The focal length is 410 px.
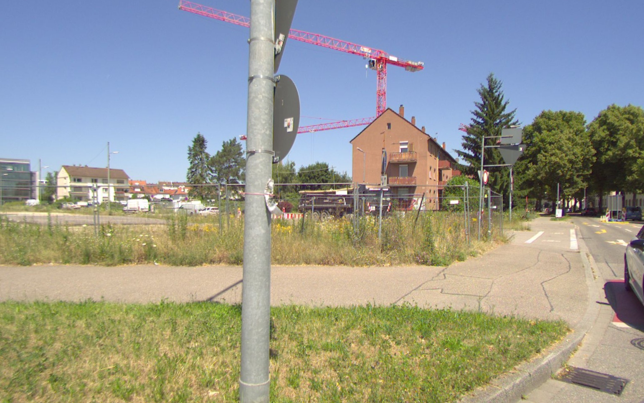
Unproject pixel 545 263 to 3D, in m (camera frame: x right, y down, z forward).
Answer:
(5.58, 1.50, 10.63)

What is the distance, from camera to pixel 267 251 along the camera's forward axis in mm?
10042

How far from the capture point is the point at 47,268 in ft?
29.5

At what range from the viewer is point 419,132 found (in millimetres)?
49966

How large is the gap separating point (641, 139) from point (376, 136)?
123ft

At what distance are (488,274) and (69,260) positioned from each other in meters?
9.66

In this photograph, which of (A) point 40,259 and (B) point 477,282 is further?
(A) point 40,259

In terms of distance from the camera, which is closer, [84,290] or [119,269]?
[84,290]

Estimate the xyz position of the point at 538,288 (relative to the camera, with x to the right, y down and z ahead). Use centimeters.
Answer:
(400, 155, 784)

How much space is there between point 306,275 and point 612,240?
17.9m

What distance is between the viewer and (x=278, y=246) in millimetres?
10036

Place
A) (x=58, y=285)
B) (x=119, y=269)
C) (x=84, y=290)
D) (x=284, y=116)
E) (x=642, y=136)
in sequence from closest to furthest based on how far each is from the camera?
(x=284, y=116)
(x=84, y=290)
(x=58, y=285)
(x=119, y=269)
(x=642, y=136)

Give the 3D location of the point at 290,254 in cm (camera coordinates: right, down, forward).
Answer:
(-76, 123, 991)

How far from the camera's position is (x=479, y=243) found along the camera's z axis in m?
13.1

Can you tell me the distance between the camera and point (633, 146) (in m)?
58.9

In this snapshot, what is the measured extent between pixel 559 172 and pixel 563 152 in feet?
26.9

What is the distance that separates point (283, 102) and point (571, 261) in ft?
36.5

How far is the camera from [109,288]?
7.13 metres

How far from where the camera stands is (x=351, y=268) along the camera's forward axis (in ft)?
31.0

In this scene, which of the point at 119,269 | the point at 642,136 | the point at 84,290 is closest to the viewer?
the point at 84,290

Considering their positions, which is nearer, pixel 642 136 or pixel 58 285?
pixel 58 285

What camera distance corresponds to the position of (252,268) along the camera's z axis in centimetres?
933

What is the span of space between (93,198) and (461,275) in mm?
9507
